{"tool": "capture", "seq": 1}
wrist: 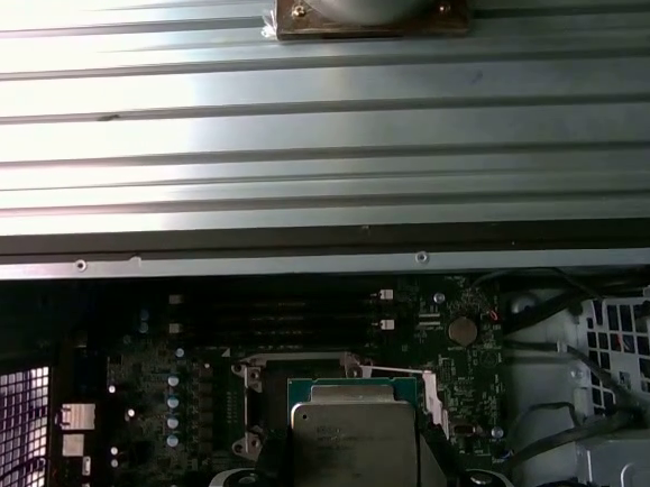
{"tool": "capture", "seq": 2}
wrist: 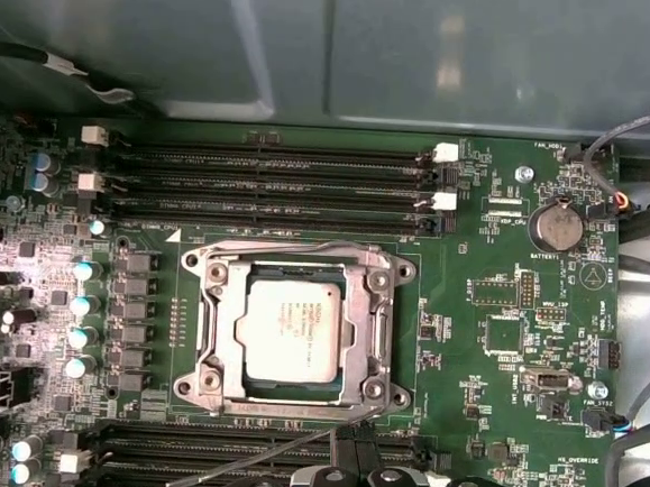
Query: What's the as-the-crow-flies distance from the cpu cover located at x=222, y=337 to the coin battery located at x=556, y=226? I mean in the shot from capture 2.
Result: Looks like 151 mm.
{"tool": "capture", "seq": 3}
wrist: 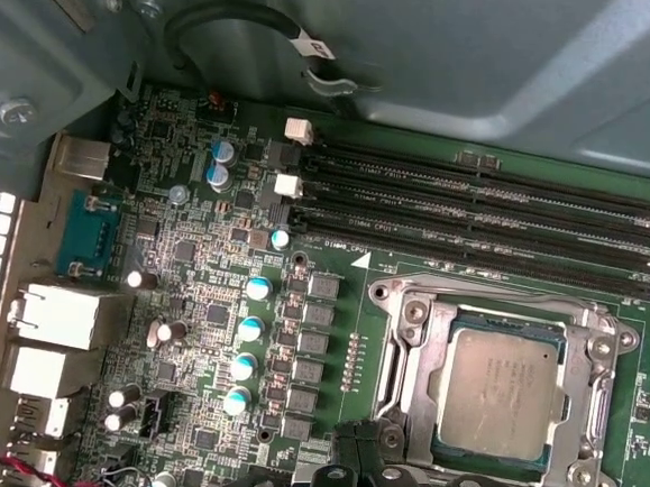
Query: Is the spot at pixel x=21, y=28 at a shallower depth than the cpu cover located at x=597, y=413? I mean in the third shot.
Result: Yes.
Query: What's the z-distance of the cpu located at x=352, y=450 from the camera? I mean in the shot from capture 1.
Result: 142 mm or so.
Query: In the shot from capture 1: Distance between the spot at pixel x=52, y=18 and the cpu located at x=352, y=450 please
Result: I get 438 mm.
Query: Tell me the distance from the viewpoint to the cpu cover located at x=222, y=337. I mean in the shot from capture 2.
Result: Maybe 188 mm.
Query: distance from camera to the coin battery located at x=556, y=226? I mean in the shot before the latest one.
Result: The camera is 193 mm from the coin battery located at x=556, y=226.
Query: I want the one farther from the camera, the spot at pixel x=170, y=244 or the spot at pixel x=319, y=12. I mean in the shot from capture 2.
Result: Farther: the spot at pixel x=170, y=244
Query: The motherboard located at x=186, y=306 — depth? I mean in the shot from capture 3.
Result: 165 mm or so.
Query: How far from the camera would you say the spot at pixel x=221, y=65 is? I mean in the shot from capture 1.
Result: That's 375 mm.
